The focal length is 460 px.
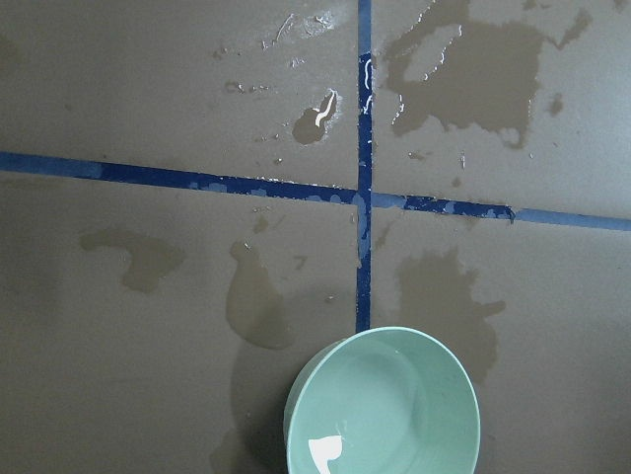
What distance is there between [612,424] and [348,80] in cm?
34.2

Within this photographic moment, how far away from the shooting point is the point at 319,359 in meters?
0.246

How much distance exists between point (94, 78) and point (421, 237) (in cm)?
22.5

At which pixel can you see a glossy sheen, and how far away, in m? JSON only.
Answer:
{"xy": [326, 454], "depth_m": 0.277}

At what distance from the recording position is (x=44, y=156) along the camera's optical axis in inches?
9.51

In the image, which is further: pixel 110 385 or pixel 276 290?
pixel 276 290

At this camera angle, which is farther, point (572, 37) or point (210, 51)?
point (572, 37)

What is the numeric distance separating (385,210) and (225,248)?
111 millimetres

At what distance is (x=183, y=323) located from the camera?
260 mm

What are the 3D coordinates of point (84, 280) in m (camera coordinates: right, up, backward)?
(-0.123, -0.022, -0.243)

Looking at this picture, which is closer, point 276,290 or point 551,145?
point 276,290

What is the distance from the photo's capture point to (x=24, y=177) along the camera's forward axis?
23.7 centimetres

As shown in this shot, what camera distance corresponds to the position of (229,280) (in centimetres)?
27.1

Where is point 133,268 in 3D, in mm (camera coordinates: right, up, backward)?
(-100, -16, -252)

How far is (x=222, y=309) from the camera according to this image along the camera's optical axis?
0.879 feet

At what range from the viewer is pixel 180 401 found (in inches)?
10.06

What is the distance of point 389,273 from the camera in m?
0.309

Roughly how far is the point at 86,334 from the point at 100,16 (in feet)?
0.577
